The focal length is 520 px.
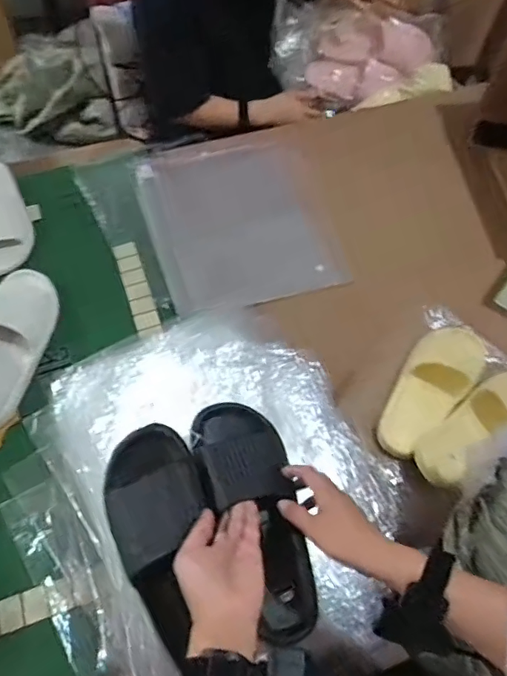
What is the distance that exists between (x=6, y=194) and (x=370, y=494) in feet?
2.585

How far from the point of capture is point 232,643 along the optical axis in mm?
422

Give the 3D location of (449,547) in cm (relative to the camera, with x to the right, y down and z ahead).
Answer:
(23.4, 24.9, 62.1)

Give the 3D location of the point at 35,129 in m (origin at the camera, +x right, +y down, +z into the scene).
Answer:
(-0.707, -0.678, 1.695)

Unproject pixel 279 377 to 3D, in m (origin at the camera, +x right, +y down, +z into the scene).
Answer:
(0.038, 0.058, 0.763)

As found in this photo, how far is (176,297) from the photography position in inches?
33.36

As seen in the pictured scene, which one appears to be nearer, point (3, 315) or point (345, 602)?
point (345, 602)

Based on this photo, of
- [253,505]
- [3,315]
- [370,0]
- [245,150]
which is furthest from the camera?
[370,0]

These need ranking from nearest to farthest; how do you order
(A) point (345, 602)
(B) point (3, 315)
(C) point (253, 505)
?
1. (C) point (253, 505)
2. (A) point (345, 602)
3. (B) point (3, 315)

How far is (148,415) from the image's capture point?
0.720 m

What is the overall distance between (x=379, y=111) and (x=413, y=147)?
12.8cm

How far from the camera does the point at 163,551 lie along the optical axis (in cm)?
54.2

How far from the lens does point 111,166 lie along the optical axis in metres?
0.995

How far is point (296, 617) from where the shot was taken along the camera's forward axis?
1.854 ft

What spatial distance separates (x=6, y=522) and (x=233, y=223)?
1.925ft

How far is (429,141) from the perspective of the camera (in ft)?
3.517

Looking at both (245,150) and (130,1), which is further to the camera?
(130,1)

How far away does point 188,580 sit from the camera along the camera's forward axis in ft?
1.514

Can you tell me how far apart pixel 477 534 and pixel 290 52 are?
3.574 feet

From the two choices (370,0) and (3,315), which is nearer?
(3,315)

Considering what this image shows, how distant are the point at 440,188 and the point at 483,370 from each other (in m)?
0.453

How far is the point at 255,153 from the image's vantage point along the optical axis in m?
0.886

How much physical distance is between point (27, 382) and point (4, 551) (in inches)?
9.10
